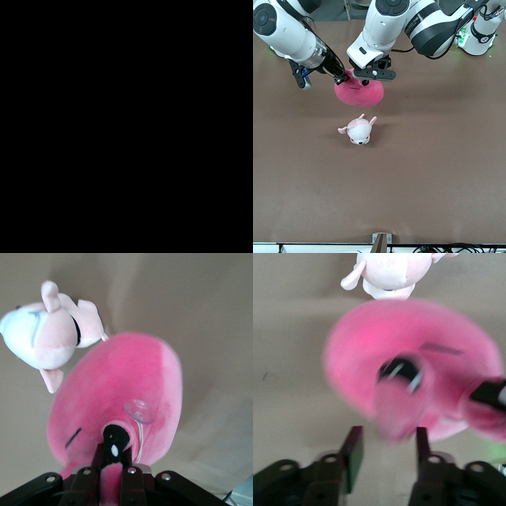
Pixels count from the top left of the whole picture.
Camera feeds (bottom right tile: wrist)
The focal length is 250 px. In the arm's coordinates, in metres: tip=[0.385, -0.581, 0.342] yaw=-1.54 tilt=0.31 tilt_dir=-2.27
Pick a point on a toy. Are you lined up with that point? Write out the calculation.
Toy: pixel (408, 367)
Where the gripper would land: (376, 406)
Offset right in the image ≈ 0.032 m
Offset up in the image ≈ 0.032 m
Image right, in the arm's axes = (cos(yaw), sin(yaw)) = (cos(-1.54), sin(-1.54)) = (0.031, -1.000)
Image up, in the arm's axes = (-sin(yaw), cos(yaw)) = (1.000, 0.031)
Move = offset right × image right + offset up × image up = 0.032 × (0.031, -1.000) + 0.032 × (1.000, 0.031) = (0.033, -0.031) m
New position = tip + move = (0.385, -0.581) + (0.033, -0.031) = (0.418, -0.612) m
Length of the move = √(0.033² + (-0.031)²) = 0.045 m
Lined up (within 0.02 m)? 0.045 ≥ 0.02, so no
